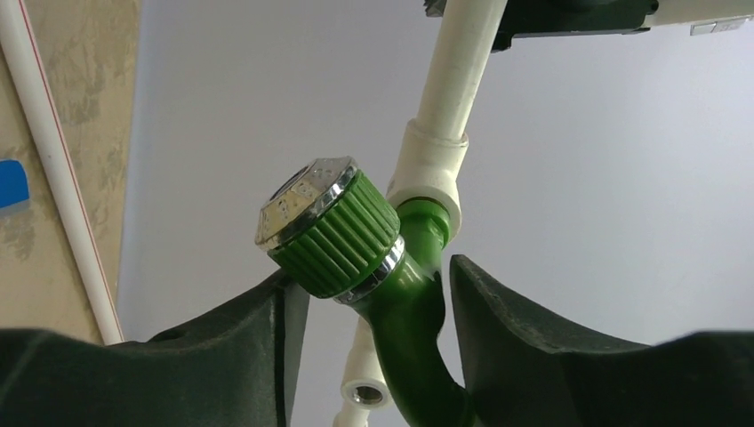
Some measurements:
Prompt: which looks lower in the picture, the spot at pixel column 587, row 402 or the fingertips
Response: The spot at pixel column 587, row 402.

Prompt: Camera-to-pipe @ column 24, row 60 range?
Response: About 35.4 cm.

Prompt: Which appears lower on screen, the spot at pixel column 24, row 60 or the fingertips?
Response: The fingertips.

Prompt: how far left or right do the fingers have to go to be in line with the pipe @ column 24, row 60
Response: 33.1 cm to the left.

